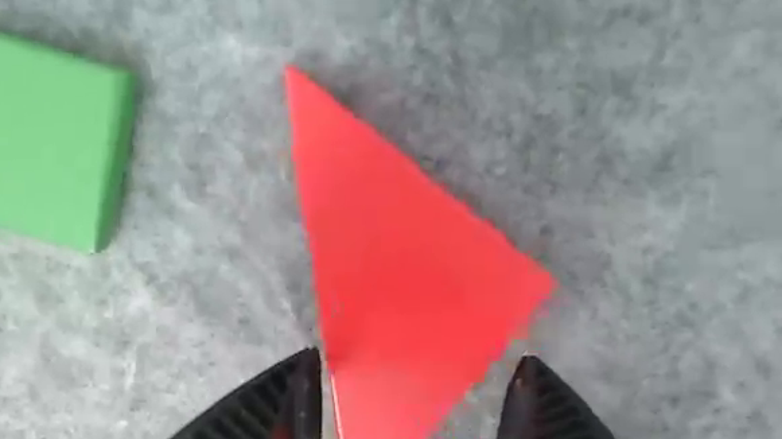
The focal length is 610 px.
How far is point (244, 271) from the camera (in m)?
0.134
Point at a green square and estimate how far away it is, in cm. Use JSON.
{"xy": [30, 120], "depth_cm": 11.6}
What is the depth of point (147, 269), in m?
0.134
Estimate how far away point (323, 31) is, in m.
0.120
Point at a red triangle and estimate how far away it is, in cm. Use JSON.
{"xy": [425, 294], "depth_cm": 12.4}
